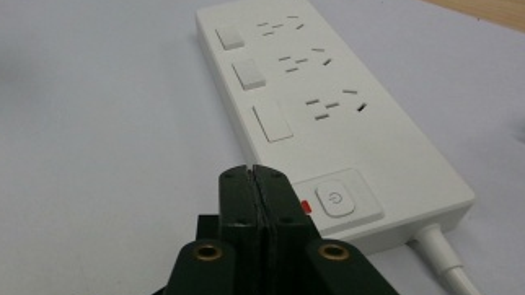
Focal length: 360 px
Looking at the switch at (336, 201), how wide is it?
about 1.3 cm

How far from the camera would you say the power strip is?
about 18.8 cm

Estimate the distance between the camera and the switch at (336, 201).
about 15.8 cm

